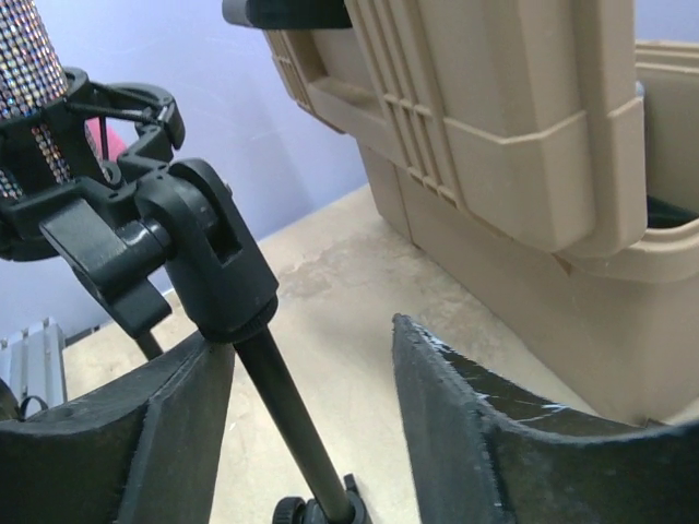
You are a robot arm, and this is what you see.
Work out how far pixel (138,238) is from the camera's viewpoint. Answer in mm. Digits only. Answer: 96
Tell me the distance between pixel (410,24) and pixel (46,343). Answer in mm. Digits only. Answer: 626
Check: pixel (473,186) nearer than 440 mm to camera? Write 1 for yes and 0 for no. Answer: 1
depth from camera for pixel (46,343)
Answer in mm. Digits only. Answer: 601
